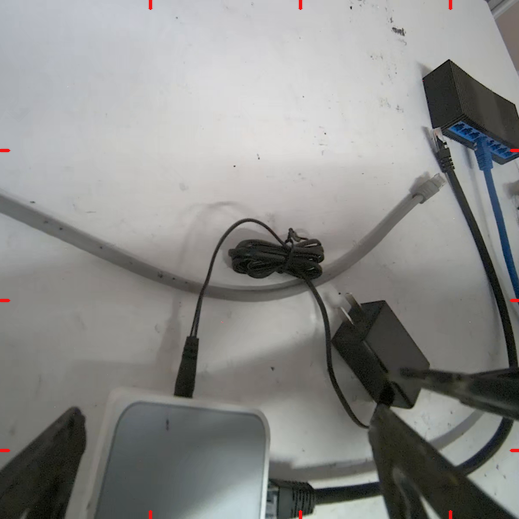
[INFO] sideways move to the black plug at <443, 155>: 22.9 centimetres to the right
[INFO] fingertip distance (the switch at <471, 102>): 40.0 centimetres
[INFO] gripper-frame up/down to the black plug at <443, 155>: 3.8 centimetres up
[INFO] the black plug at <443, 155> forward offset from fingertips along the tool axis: 24.6 centimetres
